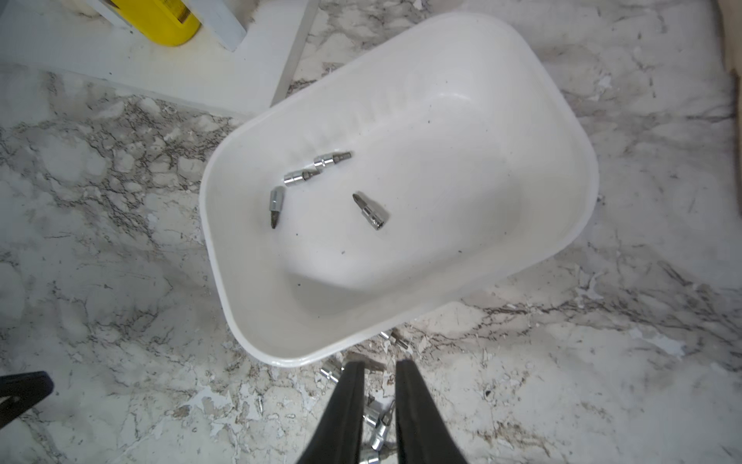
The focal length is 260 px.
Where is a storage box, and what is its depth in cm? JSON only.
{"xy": [462, 160], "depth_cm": 22.2}
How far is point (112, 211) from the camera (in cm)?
28.7
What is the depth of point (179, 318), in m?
0.252
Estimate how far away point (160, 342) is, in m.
0.252
